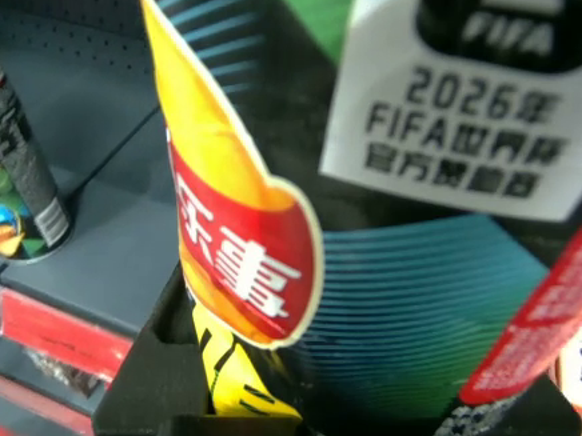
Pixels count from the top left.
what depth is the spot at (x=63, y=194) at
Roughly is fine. ~41cm.
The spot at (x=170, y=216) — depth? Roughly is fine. ~40cm.
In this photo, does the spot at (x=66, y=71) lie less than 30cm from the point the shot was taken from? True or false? False.
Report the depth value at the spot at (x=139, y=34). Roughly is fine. ~49cm.
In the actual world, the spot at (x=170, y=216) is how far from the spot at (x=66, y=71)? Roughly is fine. ~29cm.
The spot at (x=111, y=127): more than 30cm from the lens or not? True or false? True.
